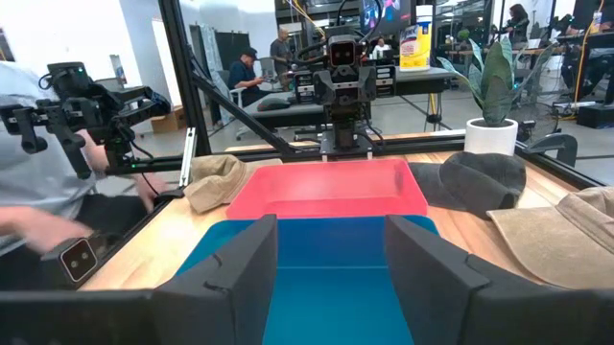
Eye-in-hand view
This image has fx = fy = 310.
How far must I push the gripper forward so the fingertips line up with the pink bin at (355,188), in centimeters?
40.3 centimeters

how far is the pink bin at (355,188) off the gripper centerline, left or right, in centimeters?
7.6 centimeters right

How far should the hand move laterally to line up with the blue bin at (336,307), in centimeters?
2.1 centimeters right

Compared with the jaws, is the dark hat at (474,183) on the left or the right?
right

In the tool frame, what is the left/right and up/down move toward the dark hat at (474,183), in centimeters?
24.2 centimeters right, then 12.0 centimeters down

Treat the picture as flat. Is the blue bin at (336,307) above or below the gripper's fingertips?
below

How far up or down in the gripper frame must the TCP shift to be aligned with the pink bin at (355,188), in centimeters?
15.8 centimeters down

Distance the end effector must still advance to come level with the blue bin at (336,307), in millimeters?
159 millimeters

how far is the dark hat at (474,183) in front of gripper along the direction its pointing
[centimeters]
33.3 centimeters

